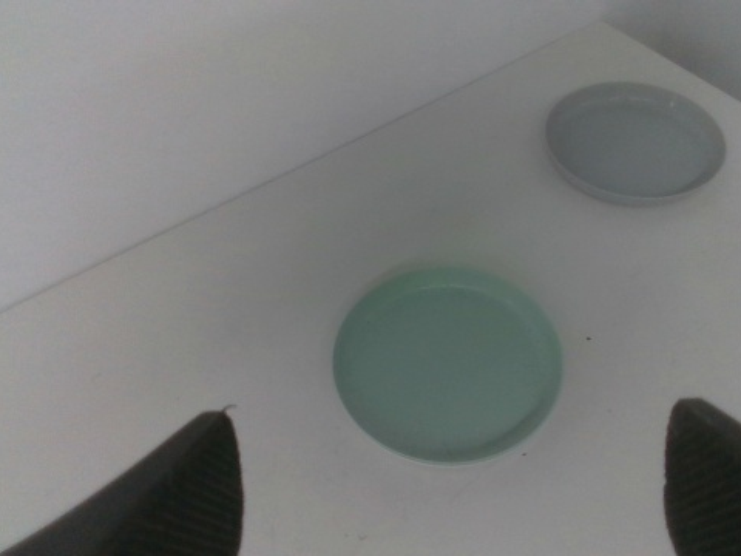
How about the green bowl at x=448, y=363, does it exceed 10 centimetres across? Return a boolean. true
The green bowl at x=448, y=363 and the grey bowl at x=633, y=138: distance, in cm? 34.1 centimetres
